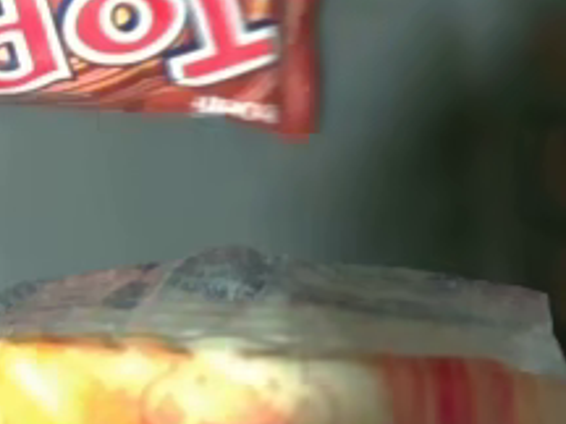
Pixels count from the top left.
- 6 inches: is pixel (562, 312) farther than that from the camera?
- Yes
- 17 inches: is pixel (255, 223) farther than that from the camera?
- No
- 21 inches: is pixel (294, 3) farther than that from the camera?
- No
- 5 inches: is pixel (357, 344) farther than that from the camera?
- No
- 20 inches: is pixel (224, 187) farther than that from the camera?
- No
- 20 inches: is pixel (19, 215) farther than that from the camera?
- No
